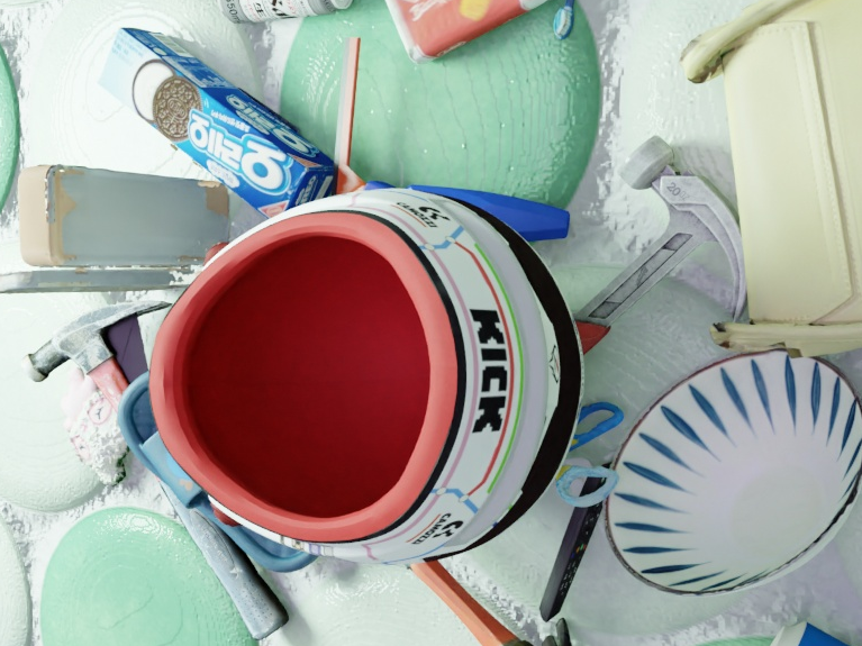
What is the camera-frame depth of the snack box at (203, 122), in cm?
85.5
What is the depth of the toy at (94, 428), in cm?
97.0
